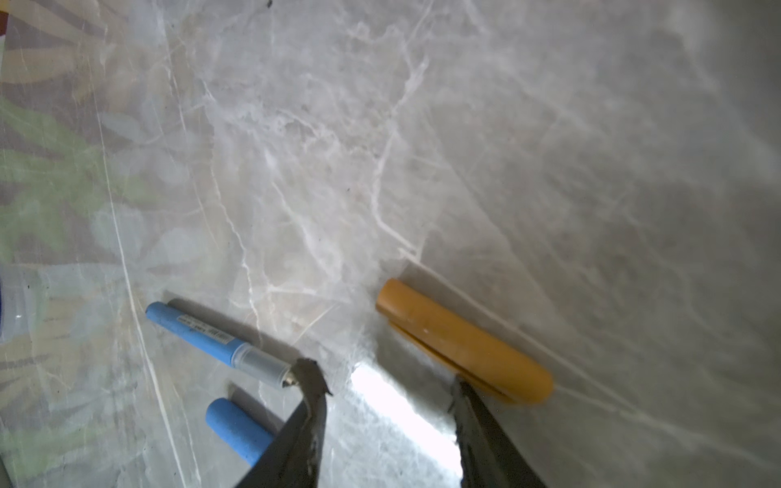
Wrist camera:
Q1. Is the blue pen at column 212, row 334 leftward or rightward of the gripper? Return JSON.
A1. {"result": "left"}

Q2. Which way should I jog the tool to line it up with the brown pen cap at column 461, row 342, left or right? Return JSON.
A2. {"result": "right"}

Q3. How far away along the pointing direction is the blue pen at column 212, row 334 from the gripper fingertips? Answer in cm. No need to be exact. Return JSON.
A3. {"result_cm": 5}

